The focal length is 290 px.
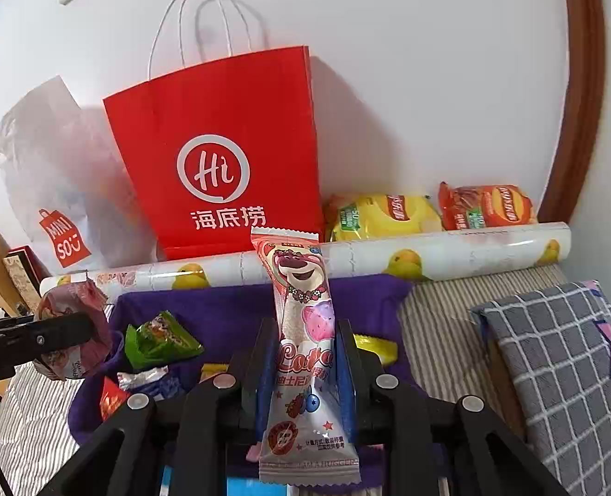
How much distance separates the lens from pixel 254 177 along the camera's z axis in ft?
0.964

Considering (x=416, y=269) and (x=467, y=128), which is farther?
(x=467, y=128)

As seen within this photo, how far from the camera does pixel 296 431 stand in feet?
0.280

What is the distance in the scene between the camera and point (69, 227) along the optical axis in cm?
29.7

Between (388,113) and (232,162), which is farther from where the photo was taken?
(388,113)

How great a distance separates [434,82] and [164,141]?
1.160ft

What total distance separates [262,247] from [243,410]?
8.2cm

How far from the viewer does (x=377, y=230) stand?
0.363 metres

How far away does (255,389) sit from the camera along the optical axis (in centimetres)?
7.4

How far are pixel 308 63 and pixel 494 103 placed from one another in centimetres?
30.5

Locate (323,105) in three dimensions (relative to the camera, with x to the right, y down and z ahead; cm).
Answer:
(2.4, -19.1, 35.0)

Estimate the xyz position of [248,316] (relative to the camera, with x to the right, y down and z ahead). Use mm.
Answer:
(-64, 77, 311)

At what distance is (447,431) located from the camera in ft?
0.198

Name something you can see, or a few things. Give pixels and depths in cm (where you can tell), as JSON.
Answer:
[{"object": "green packet", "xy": [159, 345], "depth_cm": 25.3}, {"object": "purple cloth", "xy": [231, 305], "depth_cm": 31.3}, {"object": "red paper bag", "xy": [226, 162], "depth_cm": 28.1}, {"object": "grey checked cushion", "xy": [577, 384]}]

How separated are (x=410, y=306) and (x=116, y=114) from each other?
1.319ft

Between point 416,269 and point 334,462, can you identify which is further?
point 416,269

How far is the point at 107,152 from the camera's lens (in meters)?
0.309

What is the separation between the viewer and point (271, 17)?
268mm
